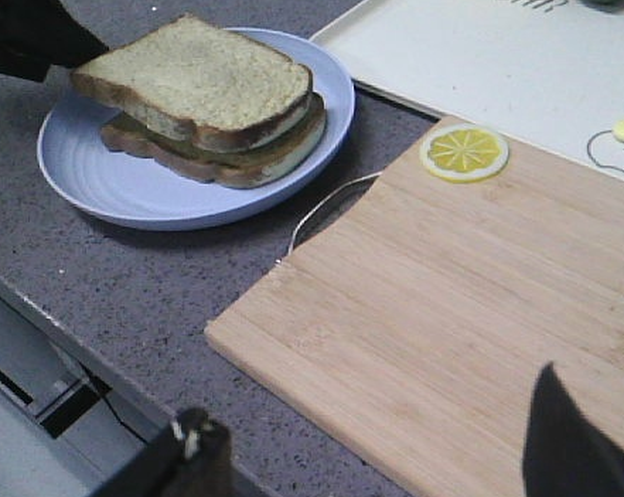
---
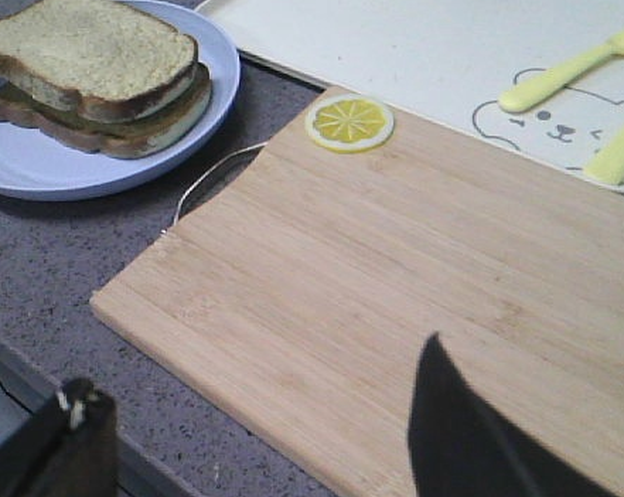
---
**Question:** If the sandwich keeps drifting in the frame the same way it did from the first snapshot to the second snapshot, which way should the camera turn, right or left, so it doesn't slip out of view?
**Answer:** left

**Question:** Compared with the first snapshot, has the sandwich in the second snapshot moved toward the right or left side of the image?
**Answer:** left

